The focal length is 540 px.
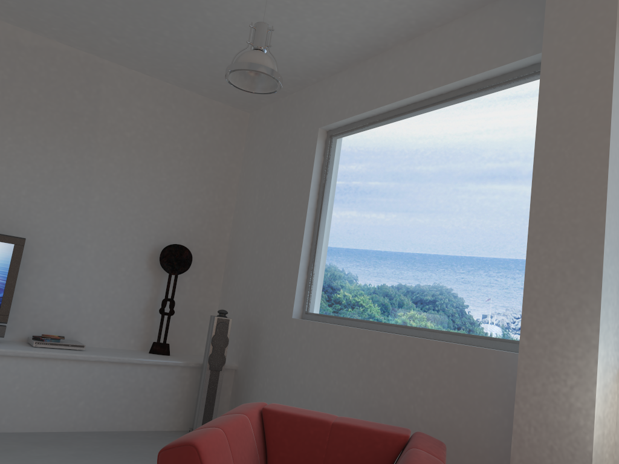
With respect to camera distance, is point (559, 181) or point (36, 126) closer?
point (559, 181)

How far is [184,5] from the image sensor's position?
4.22 m

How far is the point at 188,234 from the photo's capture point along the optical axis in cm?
588

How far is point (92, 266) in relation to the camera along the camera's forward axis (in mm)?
5276

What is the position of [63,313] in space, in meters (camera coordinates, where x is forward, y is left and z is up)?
(5.11, 2.34, -0.78)

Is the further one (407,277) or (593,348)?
(407,277)

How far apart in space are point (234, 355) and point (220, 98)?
2.84 metres

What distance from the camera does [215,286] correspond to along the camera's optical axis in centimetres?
603

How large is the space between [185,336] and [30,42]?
10.7 ft

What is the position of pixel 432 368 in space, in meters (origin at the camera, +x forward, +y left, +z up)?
(3.44, -0.79, -0.87)

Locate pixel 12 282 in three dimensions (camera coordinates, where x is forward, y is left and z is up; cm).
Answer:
(465, 258, -44)

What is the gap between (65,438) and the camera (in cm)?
432

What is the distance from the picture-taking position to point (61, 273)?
201 inches

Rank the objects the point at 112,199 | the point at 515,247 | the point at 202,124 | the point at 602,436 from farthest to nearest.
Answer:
the point at 202,124
the point at 112,199
the point at 515,247
the point at 602,436

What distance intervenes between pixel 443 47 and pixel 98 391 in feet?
13.2

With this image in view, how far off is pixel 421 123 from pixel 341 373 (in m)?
2.03

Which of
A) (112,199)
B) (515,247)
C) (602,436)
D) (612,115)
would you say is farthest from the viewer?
(112,199)

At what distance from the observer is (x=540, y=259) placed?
276 cm

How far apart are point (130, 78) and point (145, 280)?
6.91 ft

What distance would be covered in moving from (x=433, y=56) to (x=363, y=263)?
169cm

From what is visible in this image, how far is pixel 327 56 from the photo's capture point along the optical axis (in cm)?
472

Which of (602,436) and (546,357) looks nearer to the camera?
(602,436)

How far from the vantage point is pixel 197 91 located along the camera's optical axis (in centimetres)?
593
